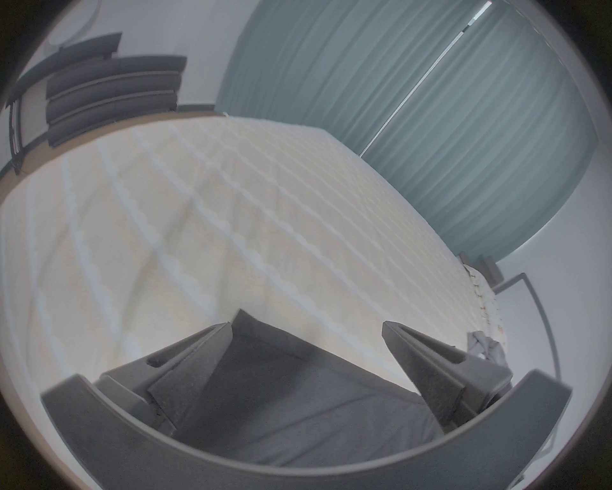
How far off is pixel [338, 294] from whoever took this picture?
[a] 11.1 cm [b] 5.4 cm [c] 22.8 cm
c

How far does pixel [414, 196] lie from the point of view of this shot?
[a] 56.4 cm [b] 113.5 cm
b

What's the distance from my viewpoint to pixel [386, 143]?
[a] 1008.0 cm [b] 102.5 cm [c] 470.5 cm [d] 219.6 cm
b

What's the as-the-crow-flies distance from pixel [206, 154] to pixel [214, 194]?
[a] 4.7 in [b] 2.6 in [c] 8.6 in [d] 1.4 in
a

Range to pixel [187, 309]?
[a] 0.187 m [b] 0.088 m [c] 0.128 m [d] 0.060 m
c

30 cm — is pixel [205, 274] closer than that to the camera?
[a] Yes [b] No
a

